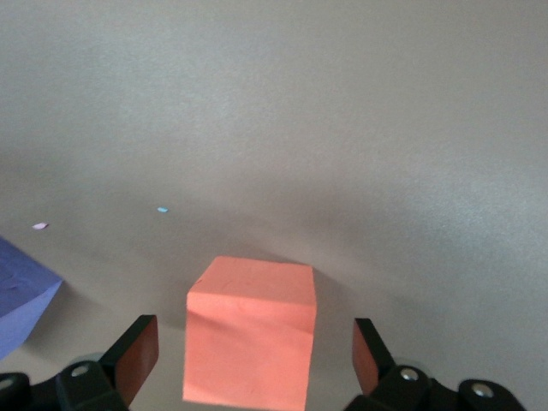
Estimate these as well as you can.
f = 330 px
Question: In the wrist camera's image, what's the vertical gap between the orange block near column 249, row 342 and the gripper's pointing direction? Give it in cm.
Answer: down: 0.2

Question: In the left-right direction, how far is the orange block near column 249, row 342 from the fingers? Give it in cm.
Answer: left: 0.3

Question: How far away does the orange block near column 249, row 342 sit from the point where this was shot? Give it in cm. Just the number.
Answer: 16.0

